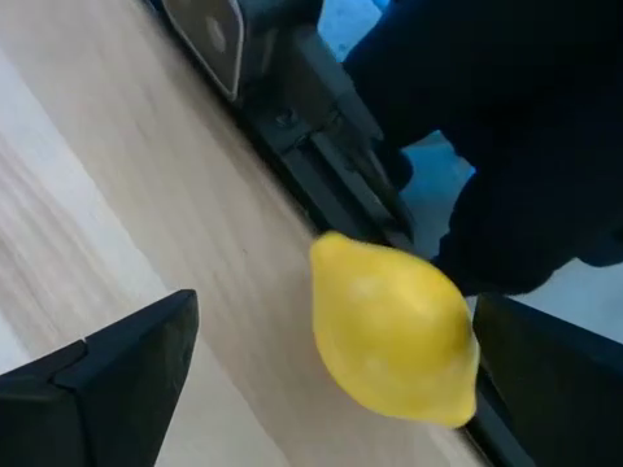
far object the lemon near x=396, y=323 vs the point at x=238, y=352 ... The point at x=238, y=352
